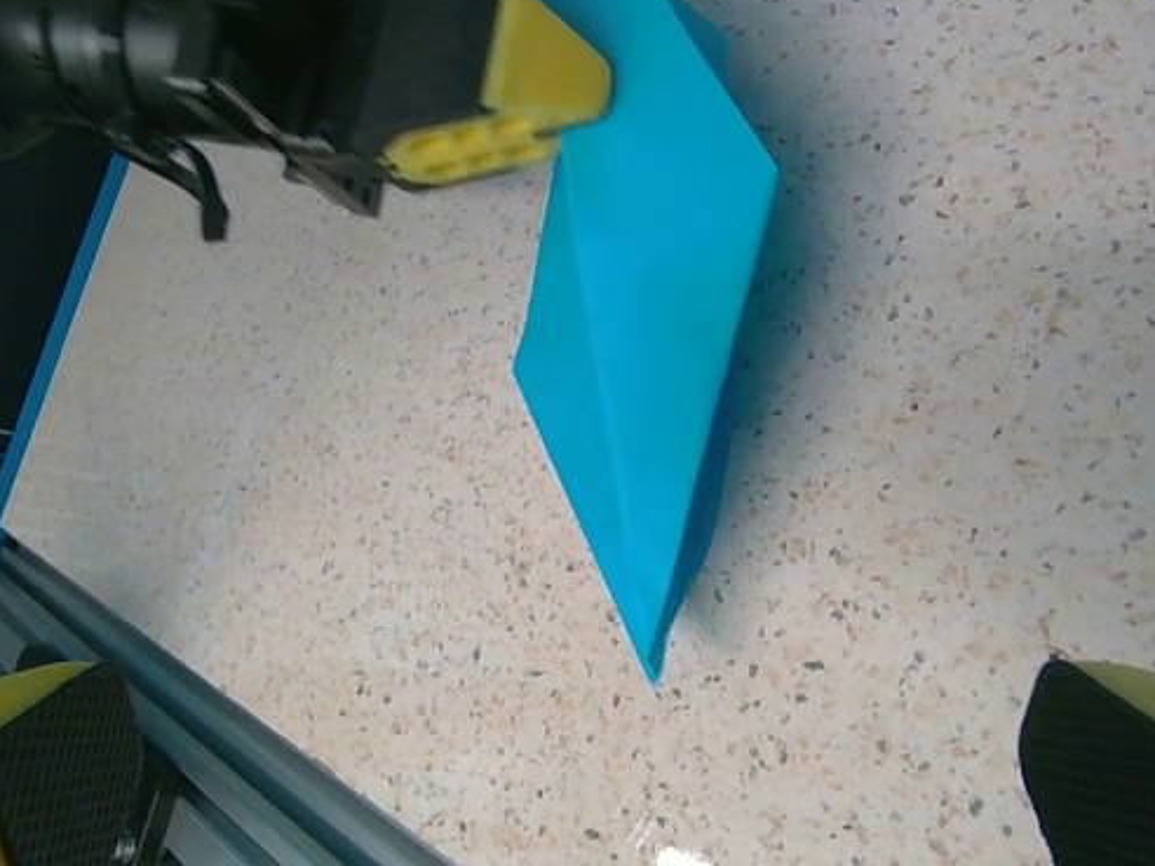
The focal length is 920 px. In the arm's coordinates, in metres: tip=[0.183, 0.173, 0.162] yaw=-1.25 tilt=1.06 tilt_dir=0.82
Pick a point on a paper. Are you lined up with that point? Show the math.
Paper: pixel (663, 188)
Spot straight below the gripper: (1031, 739)
Error right in the picture ≈ -0.051 m
Error up in the picture ≈ 0.137 m
Picture right, in the arm's axes = (cos(yaw), sin(yaw)) = (cos(-1.25), sin(-1.25)) = (0.315, -0.949)
Picture up, in the arm's axes = (-sin(yaw), cos(yaw)) = (0.949, 0.315)
Move = error right × picture right + error up × picture up = -0.051 × (0.315, -0.949) + 0.137 × (0.949, 0.315) = (0.114, 0.092) m
Target = tip + move = (0.183, 0.173) + (0.114, 0.092) = (0.297, 0.265) m
Distance to move = √(0.114² + 0.092²) = 0.146 m
Lined up (within 0.02 m)? 0.146 ≥ 0.02, so no
